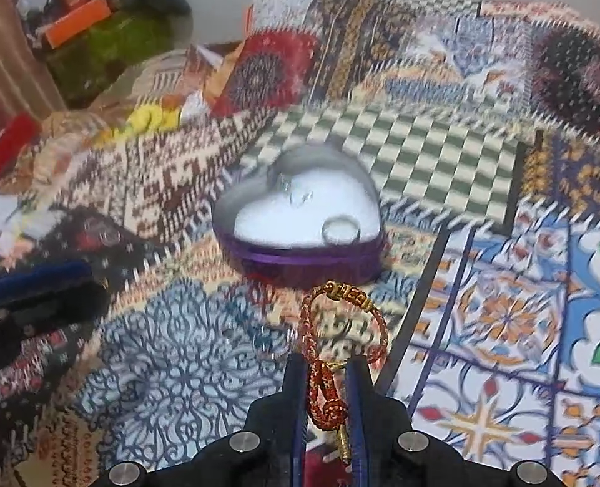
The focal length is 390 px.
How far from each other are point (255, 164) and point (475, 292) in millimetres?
189

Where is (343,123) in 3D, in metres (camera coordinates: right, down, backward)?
(0.034, -0.099, -0.304)

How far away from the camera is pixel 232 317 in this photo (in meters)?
0.206

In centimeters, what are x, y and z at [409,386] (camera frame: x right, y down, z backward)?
(5.0, 6.6, -16.5)

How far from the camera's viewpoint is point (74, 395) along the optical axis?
0.582ft

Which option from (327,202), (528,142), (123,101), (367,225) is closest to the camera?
(367,225)

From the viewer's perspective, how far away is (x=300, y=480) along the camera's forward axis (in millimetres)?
68

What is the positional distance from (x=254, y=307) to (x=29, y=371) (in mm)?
175

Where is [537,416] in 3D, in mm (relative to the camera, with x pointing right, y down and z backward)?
(108, 77, -138)

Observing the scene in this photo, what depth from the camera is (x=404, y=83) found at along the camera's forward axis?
1.426ft

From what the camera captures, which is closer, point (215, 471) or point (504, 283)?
point (215, 471)

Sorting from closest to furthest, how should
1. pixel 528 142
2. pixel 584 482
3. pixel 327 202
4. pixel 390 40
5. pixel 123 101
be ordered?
pixel 584 482
pixel 327 202
pixel 528 142
pixel 390 40
pixel 123 101

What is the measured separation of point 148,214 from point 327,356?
202mm

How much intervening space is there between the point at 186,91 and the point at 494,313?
0.961 meters

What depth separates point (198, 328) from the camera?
202 millimetres

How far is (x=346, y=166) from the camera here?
246 mm

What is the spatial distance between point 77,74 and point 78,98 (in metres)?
0.147

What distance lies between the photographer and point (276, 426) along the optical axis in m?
0.082

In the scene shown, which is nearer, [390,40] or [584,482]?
[584,482]

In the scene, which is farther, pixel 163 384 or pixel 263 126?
pixel 263 126

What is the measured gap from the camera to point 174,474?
0.224ft

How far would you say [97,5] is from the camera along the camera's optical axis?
3.815 feet

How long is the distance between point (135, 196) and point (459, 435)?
0.309 m
